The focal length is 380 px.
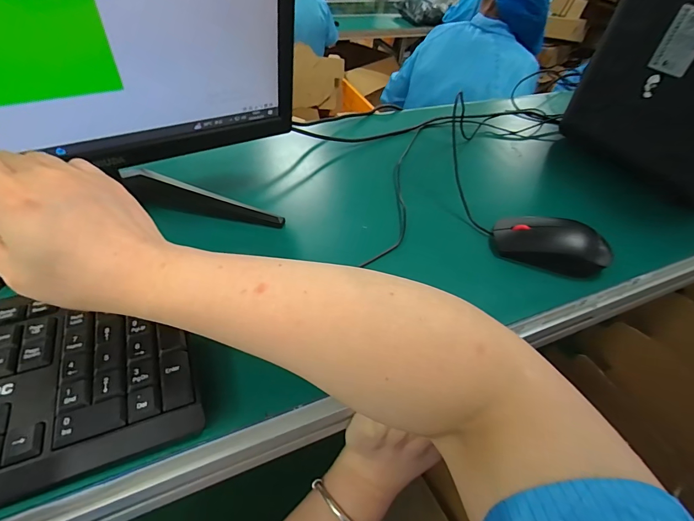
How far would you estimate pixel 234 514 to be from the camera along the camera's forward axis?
554 mm

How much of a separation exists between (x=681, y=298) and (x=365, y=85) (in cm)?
209.6

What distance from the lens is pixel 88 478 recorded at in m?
0.22

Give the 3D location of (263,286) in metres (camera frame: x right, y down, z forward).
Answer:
(-0.046, 0.014, 0.209)

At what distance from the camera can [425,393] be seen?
0.20 meters

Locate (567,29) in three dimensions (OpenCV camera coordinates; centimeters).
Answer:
(86.5, -90.4, 147.8)

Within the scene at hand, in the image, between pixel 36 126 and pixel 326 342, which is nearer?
pixel 326 342

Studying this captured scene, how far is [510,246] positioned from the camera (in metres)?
0.37

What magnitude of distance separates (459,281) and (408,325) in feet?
0.62

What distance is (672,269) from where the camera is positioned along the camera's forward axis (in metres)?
0.37

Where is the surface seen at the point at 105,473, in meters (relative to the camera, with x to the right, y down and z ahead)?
(-0.140, 0.124, 0.220)

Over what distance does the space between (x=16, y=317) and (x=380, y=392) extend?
0.25 metres

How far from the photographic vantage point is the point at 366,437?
0.922 ft

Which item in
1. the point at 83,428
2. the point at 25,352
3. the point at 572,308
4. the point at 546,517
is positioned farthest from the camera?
the point at 572,308

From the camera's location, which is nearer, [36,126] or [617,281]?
[36,126]

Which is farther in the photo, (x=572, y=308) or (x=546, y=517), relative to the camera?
(x=572, y=308)

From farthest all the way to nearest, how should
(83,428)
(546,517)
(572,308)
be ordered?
(572,308)
(83,428)
(546,517)

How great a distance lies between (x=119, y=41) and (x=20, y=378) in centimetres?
23.6

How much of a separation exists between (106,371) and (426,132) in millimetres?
470

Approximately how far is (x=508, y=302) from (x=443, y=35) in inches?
42.64

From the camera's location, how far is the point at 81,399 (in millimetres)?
226

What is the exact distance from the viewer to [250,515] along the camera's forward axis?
566 mm

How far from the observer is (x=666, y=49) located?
1.296 feet
